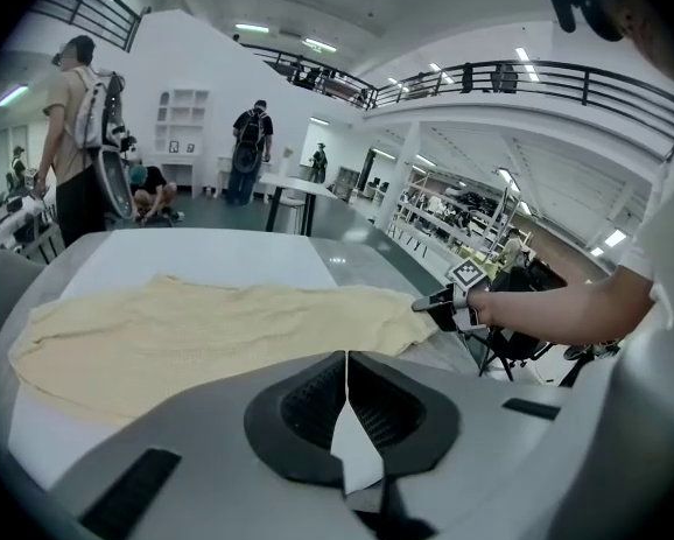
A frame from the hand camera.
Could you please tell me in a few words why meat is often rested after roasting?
To help it stay juicy
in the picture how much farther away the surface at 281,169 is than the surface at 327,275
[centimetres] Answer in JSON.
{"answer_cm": 121.6}
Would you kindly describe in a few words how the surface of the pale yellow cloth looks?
Wrinkled and finely textured
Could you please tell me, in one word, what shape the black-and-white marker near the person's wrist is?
Square
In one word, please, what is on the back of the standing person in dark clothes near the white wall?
Backpack
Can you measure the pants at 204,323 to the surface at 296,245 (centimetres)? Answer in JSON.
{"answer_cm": 39.1}
